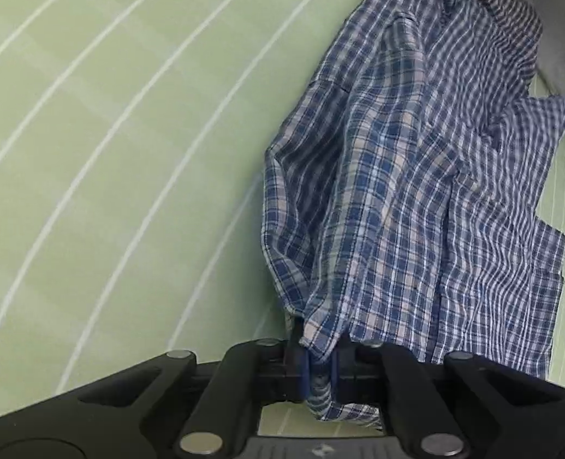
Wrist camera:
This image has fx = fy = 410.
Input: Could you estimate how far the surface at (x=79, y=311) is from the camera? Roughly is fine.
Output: Somewhere near 0.17 m.
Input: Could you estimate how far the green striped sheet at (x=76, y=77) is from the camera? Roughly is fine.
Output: Somewhere near 0.18 m.
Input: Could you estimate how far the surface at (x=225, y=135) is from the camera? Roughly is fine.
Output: Somewhere near 0.23 m.
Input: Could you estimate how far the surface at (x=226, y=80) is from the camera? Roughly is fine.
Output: Somewhere near 0.23 m.
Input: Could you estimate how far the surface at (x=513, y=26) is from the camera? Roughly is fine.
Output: Somewhere near 0.39 m.
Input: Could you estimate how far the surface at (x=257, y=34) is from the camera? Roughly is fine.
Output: Somewhere near 0.25 m.
